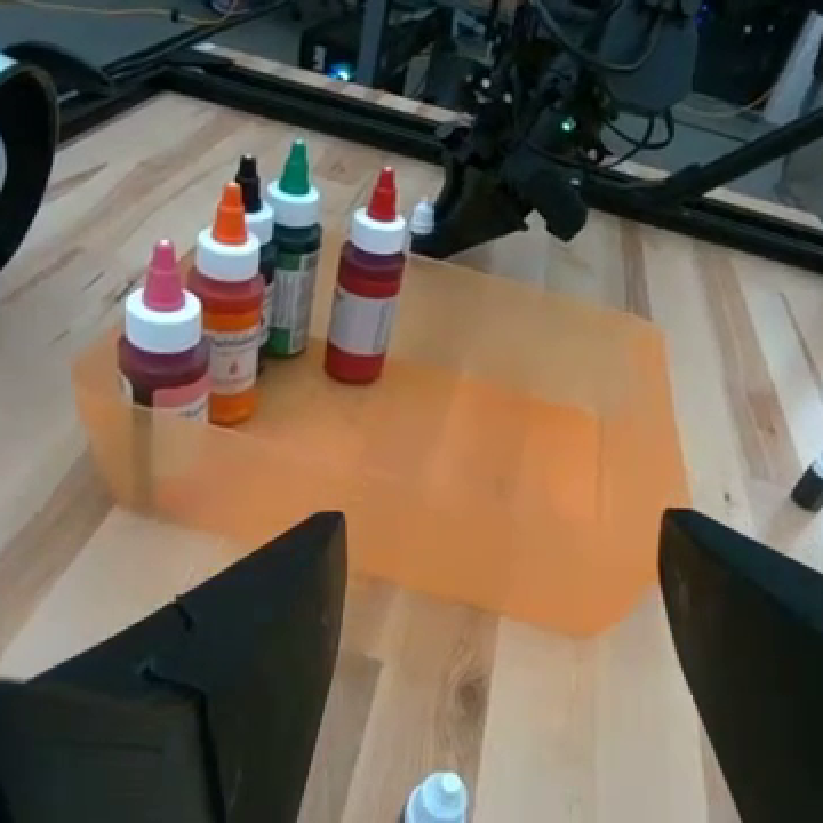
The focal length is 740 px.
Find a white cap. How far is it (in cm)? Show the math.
Pixel: (165, 332)
Endpoints: (127, 320), (200, 324)
Apparent size = sqrt((200 - 127)^2 + (324 - 320)^2) = 73 px
Actual size: about 2.6 cm
Depth = focal length * actual size / apparent size = 740 * 2.6 / 73 = 26.4 cm
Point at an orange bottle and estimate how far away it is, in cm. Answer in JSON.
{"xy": [225, 282], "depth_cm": 32.3}
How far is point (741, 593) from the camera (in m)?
0.081
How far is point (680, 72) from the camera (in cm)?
44.1
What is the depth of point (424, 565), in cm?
31.2
